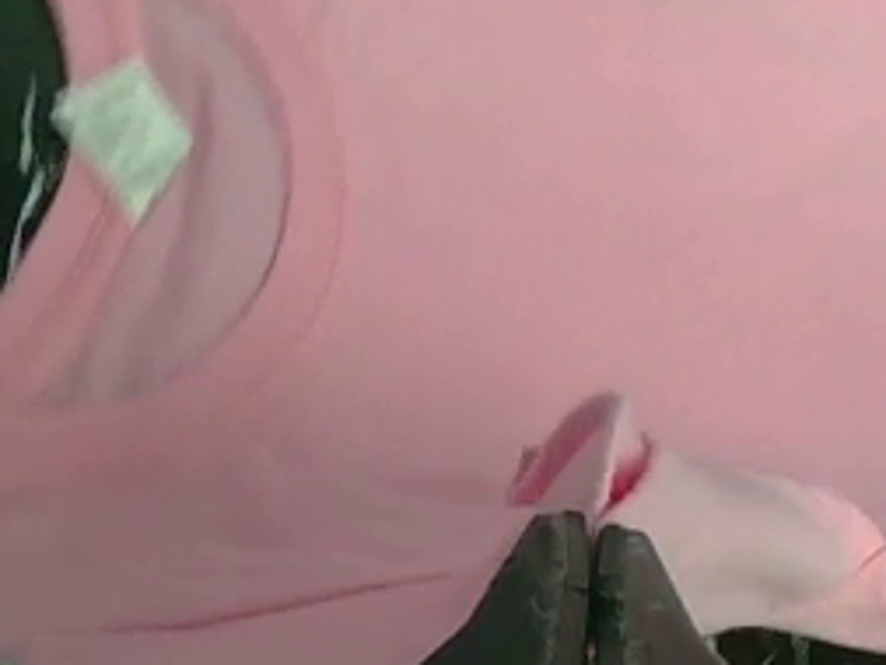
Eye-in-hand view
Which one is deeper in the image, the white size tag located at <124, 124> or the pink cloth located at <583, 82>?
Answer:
the pink cloth
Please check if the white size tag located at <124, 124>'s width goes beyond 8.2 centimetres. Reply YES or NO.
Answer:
NO
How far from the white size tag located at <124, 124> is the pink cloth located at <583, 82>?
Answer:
171 millimetres
